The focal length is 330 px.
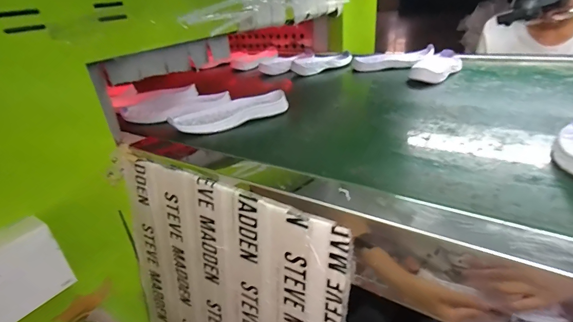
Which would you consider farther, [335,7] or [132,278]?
[335,7]

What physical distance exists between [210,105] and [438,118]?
0.370 metres

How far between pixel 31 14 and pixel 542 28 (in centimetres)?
140.1

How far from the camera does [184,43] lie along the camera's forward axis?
533mm

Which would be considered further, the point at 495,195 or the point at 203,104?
the point at 203,104

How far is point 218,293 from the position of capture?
41.9cm

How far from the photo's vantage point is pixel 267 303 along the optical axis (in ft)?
1.214

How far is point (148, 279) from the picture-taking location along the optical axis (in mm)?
507

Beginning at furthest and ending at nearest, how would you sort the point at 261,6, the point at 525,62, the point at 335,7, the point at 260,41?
the point at 260,41, the point at 335,7, the point at 525,62, the point at 261,6

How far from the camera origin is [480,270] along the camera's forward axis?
0.500 meters

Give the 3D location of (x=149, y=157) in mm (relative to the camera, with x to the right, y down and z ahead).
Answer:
(-188, -4, 446)

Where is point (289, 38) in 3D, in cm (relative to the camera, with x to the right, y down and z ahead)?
(0.9, -41.0, 111.9)

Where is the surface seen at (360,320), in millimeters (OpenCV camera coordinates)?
(139, 301, 608)

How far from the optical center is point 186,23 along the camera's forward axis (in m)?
0.515

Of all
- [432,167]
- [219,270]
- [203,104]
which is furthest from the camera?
[203,104]

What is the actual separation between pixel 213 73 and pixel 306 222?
757mm

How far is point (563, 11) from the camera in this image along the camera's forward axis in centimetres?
95.7

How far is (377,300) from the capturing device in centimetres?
60.7

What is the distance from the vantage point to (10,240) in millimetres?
344

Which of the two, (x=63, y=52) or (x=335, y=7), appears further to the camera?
(x=335, y=7)

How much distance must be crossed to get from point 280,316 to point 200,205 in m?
0.158

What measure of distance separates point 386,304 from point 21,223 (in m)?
0.573

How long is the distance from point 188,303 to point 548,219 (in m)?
0.437
